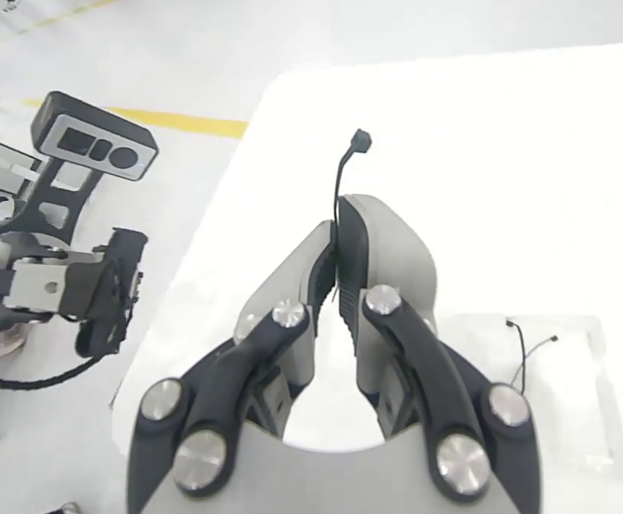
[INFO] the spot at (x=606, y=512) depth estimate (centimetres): 22.6
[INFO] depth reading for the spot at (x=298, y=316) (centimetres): 8.5
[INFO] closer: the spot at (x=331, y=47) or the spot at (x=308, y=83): spot at (x=308, y=83)
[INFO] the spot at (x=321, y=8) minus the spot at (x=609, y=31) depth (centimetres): 78.9
